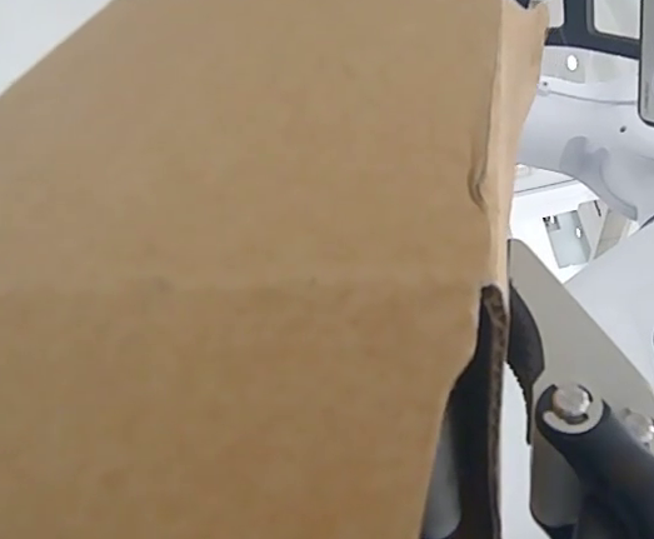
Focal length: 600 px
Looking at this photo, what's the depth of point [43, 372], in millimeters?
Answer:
65 millimeters
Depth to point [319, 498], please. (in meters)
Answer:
0.05 meters
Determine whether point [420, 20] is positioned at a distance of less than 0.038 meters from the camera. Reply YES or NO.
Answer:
NO
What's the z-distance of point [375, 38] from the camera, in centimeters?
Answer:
9 centimeters
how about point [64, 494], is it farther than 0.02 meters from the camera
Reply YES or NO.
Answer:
YES
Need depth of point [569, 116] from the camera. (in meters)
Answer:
0.46 meters
